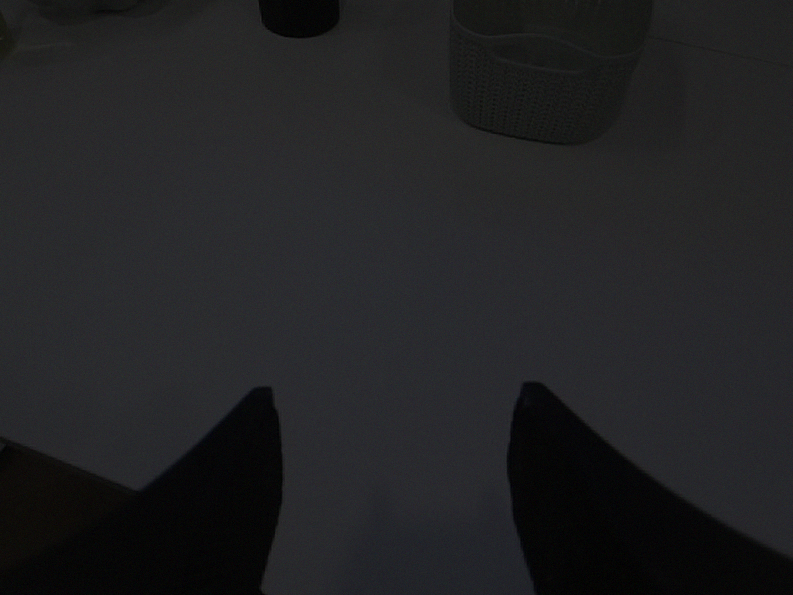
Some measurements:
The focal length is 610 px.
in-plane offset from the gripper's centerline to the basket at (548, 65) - 4.8 in to the right, 1.0 in up.
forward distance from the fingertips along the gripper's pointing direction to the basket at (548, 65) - 14.7 in.
